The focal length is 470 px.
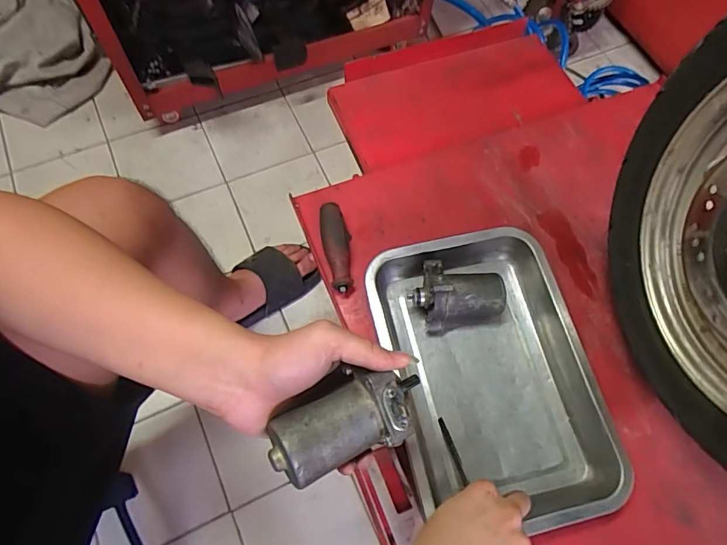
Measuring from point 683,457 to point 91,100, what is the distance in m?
1.261

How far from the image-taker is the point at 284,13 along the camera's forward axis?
106.2cm

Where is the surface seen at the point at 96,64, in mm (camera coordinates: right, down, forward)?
(-603, -472, 1057)

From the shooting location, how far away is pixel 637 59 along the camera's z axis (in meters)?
1.207

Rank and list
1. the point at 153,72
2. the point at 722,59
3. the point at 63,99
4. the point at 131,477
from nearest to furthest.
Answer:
the point at 722,59 < the point at 131,477 < the point at 153,72 < the point at 63,99

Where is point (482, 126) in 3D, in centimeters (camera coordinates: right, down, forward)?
(17.1, -21.1, 67.3)

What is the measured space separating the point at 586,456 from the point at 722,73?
1.276ft

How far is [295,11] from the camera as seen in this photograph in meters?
1.072

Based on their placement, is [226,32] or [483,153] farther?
[226,32]

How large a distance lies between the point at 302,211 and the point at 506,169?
0.948 ft

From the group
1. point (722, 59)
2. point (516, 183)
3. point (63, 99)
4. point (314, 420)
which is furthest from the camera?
point (63, 99)

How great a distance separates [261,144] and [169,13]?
0.330 metres

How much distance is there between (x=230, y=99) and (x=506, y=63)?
0.649 m

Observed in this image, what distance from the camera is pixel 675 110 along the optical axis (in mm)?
467

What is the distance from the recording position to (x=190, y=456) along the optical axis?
792 millimetres

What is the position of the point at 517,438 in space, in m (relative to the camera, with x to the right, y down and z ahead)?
(0.169, 0.183, 0.513)

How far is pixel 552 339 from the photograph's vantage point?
1.761ft

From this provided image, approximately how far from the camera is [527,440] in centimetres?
51.2

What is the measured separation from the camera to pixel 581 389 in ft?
1.656

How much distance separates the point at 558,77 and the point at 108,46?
775 mm

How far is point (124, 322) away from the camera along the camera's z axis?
30.7cm

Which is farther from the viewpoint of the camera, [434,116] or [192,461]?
[192,461]

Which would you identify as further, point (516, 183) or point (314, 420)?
point (516, 183)
